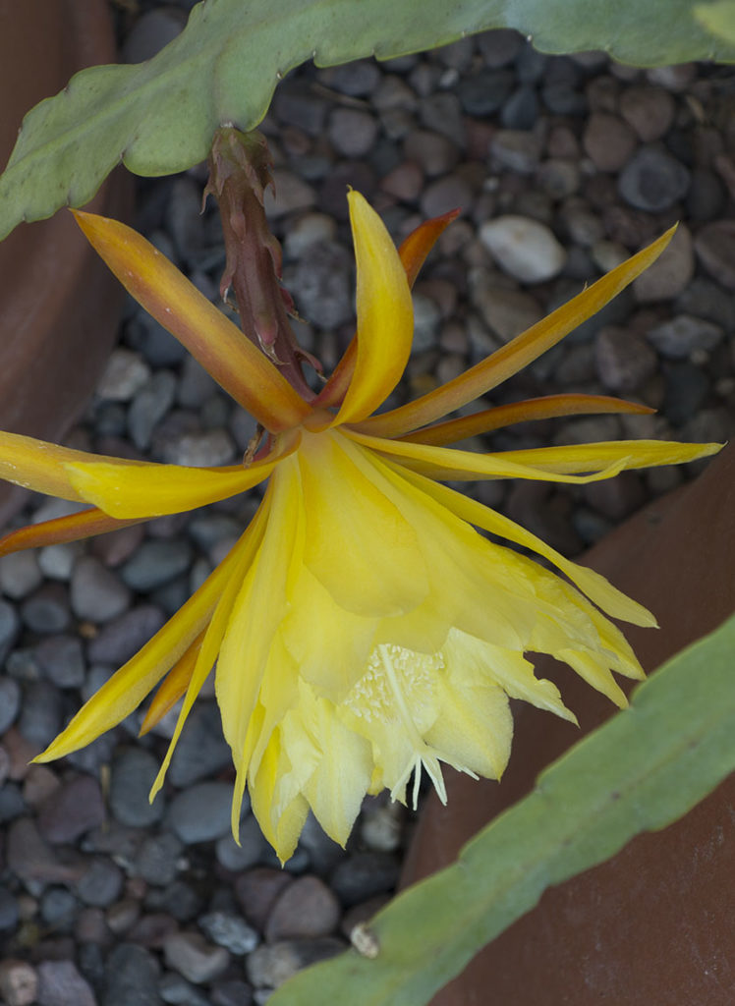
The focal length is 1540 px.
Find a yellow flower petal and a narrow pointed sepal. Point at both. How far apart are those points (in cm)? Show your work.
Yellow flower petal: at (259, 613), depth ≈ 33.6 cm
Narrow pointed sepal: at (196, 323), depth ≈ 34.6 cm
Gap across the image ≈ 6.6 cm
Depth gap = 34.6 - 33.6 = 1.0 cm
Total distance = √(gap across the image² + depth gap²) = √(6.6² + 1.0²) = 6.7 cm
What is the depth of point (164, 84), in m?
0.365
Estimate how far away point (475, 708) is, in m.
0.390
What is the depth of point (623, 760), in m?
0.287
